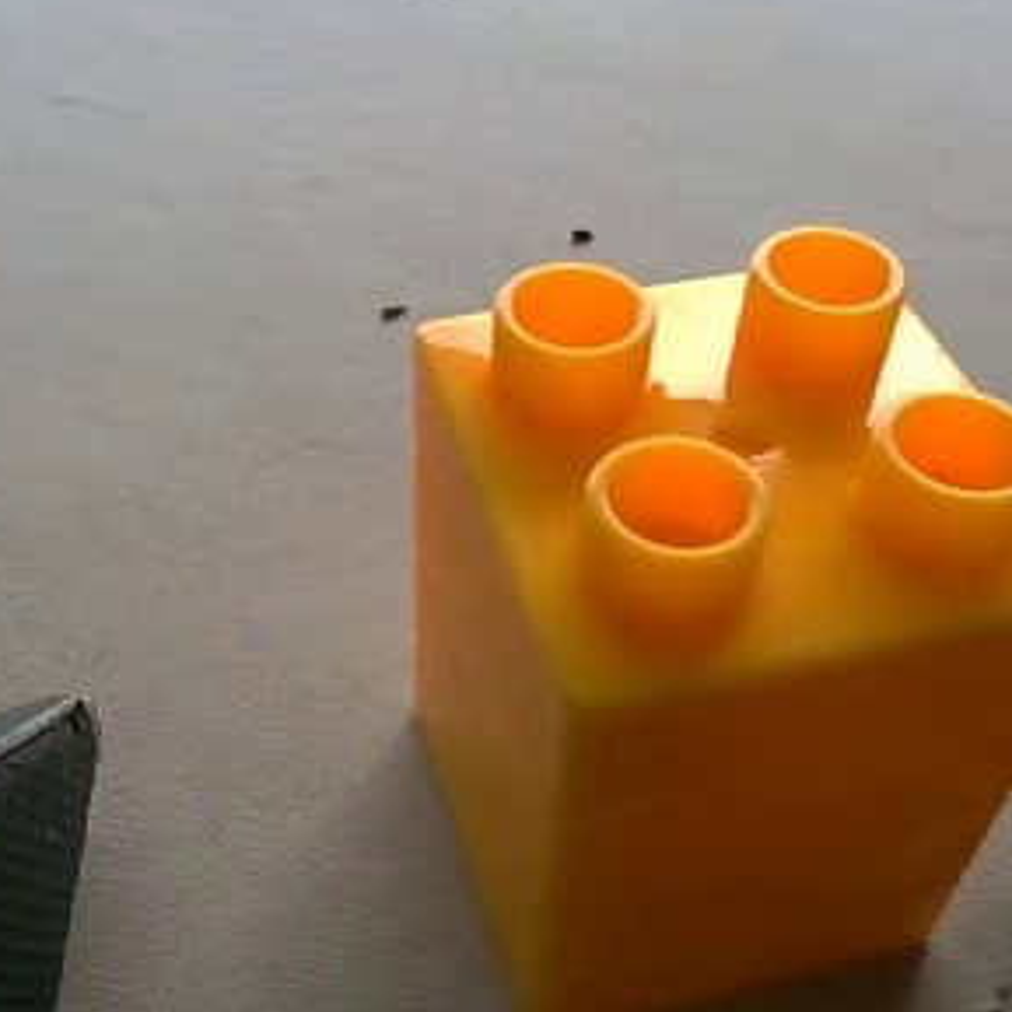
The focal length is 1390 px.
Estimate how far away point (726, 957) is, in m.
0.092
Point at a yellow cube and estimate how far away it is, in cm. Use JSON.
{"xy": [761, 590], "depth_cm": 7.4}
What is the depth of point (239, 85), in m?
0.180
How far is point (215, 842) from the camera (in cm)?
10.2
